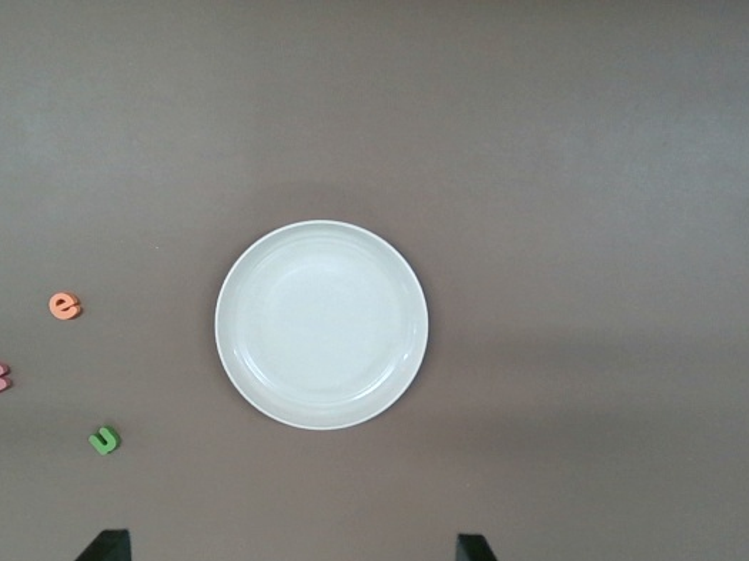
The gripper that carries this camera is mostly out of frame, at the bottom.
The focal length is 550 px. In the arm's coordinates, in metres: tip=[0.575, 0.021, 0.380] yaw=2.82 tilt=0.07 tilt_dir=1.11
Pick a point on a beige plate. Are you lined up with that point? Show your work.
Beige plate: at (321, 326)
Spot straight below the gripper: (323, 333)
Gap right in the image ≈ -0.003 m
Gap up in the image ≈ 0.008 m
Image right, in the arm's axes = (cos(yaw), sin(yaw)) = (cos(2.82), sin(2.82)) = (-0.949, 0.316)
Image up, in the arm's axes = (-sin(yaw), cos(yaw)) = (-0.316, -0.949)
Move = gap right × image right + gap up × image up = -0.003 × (-0.949, 0.316) + 0.008 × (-0.316, -0.949) = (0.000, -0.009) m
New position = tip + move = (0.575, 0.021) + (0.000, -0.009) = (0.575, 0.012) m
Length of the move = √(0.000² + (-0.009)²) = 0.009 m
Lined up (within 0.02 m)? 0.009 < 0.02, so yes
